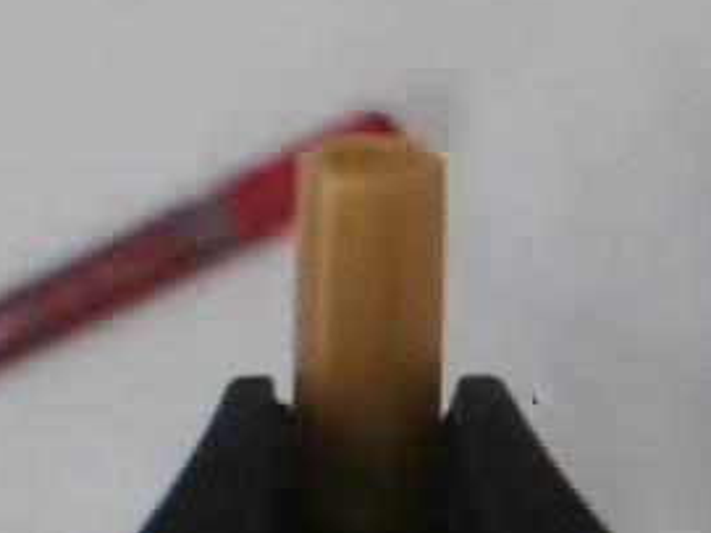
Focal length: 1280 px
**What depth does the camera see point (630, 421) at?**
~22.9 centimeters

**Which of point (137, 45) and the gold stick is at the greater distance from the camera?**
point (137, 45)

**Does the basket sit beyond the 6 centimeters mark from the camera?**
basket not found

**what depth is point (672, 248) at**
~22.0 centimeters

